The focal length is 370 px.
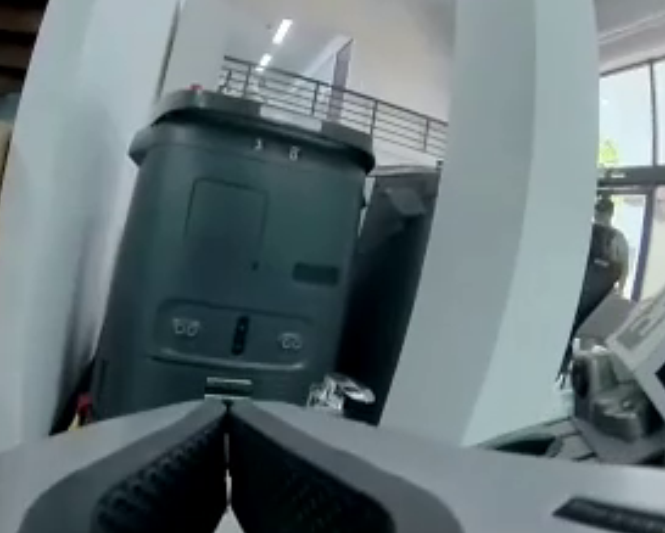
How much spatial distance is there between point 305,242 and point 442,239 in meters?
0.282

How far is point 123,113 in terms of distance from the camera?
909mm

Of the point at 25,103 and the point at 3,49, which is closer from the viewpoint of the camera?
the point at 25,103

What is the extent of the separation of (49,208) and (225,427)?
0.656 meters

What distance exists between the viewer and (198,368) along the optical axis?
2.385ft

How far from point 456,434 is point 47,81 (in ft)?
3.125

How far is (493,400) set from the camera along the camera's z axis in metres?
0.632

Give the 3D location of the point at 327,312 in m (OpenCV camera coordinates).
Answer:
(-0.010, 0.104, 0.846)

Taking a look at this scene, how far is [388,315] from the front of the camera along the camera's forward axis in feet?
3.729

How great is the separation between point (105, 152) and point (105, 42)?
31.8 centimetres

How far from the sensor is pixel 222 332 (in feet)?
2.418

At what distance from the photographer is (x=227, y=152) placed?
26.93 inches

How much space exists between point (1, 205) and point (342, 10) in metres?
5.619

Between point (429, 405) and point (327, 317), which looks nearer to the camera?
point (429, 405)

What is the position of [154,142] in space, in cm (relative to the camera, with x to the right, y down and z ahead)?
(-36.2, -25.9, 67.2)

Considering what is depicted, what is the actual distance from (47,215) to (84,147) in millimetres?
210

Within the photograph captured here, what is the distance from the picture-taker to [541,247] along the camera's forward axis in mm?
620

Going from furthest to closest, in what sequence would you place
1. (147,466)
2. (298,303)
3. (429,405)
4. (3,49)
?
(3,49) → (298,303) → (429,405) → (147,466)

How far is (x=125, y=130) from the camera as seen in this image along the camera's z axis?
995 millimetres

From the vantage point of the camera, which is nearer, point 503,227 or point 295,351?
point 503,227

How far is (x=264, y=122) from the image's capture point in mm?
670

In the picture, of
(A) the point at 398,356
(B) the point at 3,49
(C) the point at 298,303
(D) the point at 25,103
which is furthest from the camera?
(B) the point at 3,49

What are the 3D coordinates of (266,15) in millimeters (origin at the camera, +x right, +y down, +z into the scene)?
(-740, -3452, 4344)
